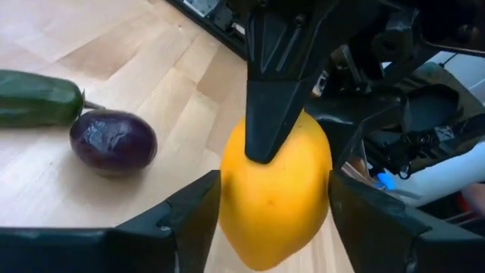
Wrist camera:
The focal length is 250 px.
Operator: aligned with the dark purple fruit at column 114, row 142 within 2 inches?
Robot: No.
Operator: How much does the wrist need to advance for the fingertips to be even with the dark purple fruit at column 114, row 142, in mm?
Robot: Approximately 82 millimeters.
